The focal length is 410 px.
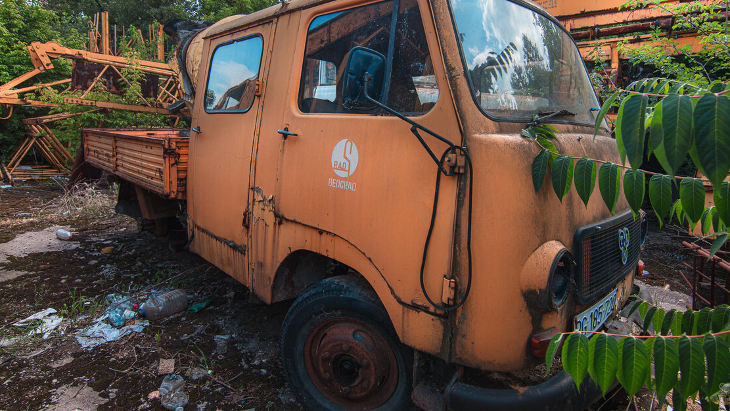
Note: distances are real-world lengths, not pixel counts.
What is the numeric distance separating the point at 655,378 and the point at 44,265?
5.95m

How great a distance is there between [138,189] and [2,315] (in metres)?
1.68

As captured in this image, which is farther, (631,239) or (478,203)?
(631,239)

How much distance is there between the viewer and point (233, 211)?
9.93 ft

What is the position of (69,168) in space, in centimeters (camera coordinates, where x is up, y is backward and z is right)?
(99, -1064, -784)

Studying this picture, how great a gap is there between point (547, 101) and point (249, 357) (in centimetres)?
272

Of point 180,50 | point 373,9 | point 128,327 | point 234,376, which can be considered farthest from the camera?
point 180,50

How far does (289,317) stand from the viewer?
2.51 m

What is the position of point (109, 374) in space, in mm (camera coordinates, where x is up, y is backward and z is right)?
(-1208, -2884, -1830)

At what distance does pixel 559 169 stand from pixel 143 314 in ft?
11.9

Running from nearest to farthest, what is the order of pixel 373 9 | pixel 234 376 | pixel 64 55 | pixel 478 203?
pixel 478 203
pixel 373 9
pixel 234 376
pixel 64 55

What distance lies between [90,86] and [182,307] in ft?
22.0

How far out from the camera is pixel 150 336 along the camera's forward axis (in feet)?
11.1

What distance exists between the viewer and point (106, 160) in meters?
4.97

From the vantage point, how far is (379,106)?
198 cm

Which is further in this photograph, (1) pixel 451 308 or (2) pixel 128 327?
(2) pixel 128 327

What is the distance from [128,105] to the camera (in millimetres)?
8452

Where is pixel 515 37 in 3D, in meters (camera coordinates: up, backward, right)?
(0.92, -2.22, 0.82)

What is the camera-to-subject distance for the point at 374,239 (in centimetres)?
209

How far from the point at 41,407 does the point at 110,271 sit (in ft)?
7.97

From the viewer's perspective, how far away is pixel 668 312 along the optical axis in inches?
63.0

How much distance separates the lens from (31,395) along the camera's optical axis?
2635 mm

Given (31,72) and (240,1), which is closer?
(31,72)
